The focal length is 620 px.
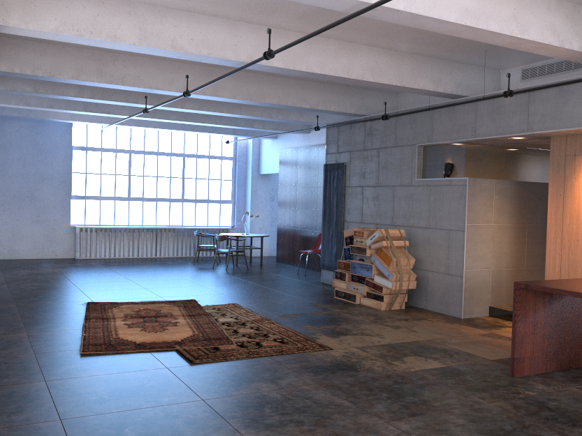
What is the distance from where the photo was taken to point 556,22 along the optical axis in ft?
21.3

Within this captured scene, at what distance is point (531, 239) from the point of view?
9.82m

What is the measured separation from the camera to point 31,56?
953cm

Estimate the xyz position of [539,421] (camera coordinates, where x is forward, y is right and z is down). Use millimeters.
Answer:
(4802, 1976, 1626)

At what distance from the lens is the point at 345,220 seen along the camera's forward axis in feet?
40.3

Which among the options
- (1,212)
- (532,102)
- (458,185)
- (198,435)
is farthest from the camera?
(1,212)

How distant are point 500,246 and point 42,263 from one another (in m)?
11.1

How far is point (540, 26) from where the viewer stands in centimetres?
637

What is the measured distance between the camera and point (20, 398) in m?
5.26

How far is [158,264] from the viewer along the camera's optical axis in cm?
1585

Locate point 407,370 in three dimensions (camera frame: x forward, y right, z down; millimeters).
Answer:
(6257, 1195, 1565)

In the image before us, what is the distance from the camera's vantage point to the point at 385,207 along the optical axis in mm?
11079

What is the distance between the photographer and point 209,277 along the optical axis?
13428mm

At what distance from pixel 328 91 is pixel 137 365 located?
23.3ft

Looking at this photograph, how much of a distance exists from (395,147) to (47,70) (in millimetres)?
5733

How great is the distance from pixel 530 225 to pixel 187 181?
11.1 metres

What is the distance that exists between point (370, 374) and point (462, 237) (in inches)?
151

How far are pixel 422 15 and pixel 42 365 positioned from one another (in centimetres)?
499

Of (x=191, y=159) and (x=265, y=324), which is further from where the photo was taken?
(x=191, y=159)

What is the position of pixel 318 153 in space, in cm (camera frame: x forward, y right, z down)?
(1542, 70, -160)

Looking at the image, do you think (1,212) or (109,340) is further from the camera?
(1,212)

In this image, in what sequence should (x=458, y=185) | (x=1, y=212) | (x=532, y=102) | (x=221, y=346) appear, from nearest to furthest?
(x=221, y=346)
(x=532, y=102)
(x=458, y=185)
(x=1, y=212)

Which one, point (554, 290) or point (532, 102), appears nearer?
point (554, 290)
